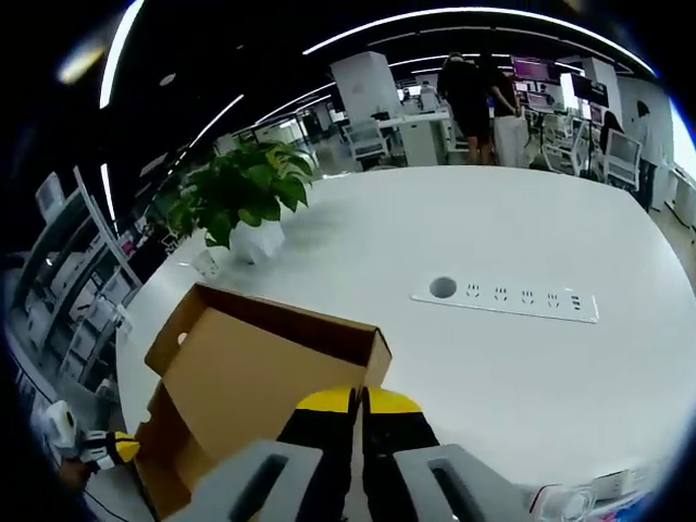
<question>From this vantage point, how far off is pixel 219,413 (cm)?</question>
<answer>about 16 cm</answer>
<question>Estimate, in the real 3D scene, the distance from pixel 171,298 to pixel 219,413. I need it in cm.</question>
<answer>about 72 cm</answer>
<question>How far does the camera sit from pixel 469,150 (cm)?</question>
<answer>about 204 cm</answer>
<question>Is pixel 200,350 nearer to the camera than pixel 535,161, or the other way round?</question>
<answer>pixel 200,350</answer>
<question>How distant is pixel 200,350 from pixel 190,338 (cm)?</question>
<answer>about 5 cm</answer>
